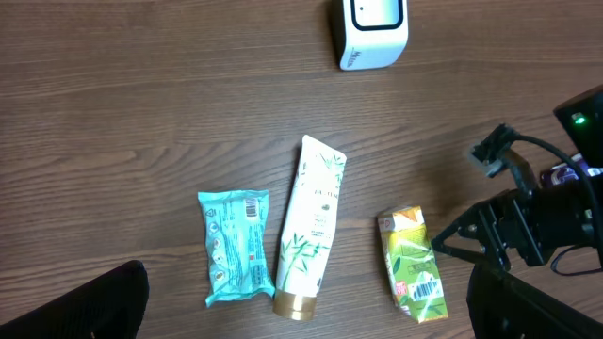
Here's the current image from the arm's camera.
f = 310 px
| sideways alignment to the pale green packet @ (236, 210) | 7.9 cm left |
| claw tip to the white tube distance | 27.1 cm |
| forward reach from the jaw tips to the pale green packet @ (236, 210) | 23.5 cm |
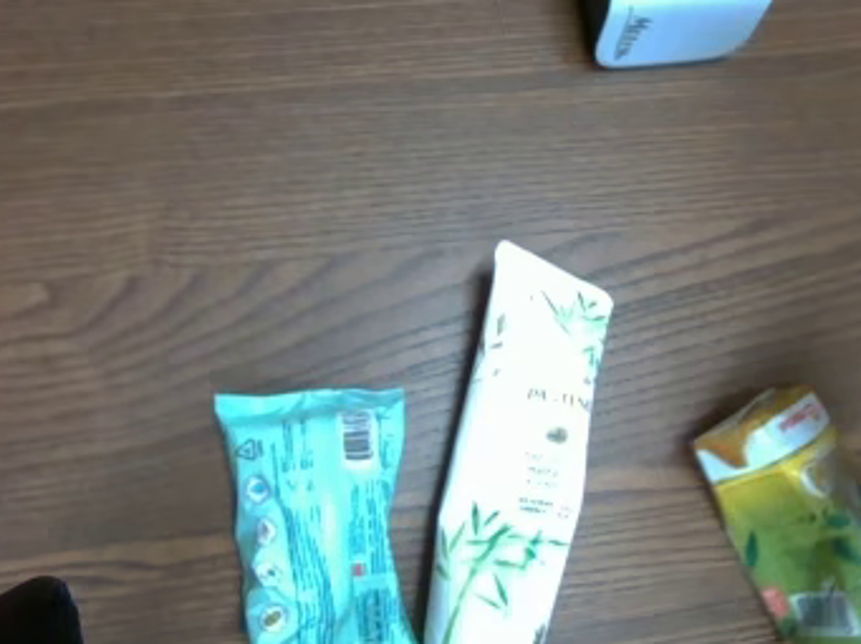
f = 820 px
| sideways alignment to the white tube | 0.7 cm right |
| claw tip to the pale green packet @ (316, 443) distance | 28.1 cm |
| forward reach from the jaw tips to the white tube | 22.4 cm |
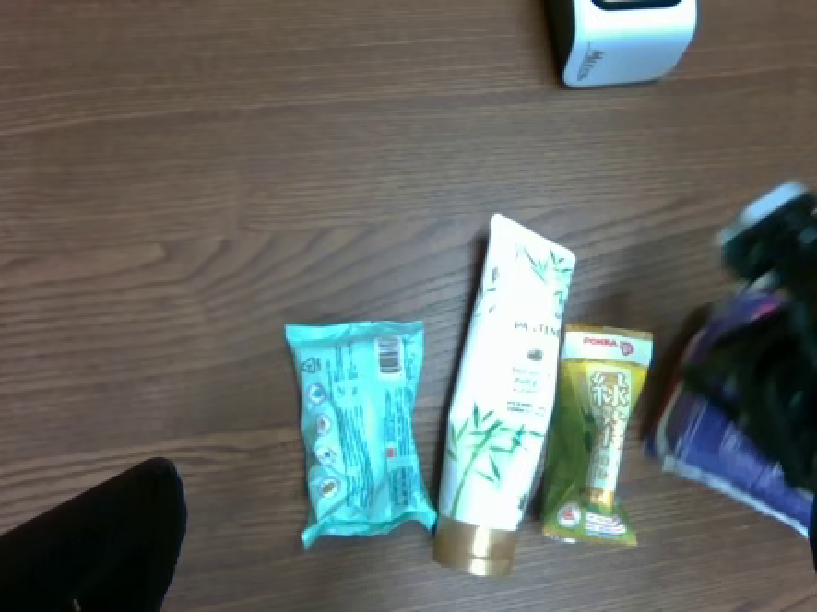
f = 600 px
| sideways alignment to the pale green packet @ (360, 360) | 7.7 cm left |
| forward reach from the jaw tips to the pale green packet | 23.6 cm |
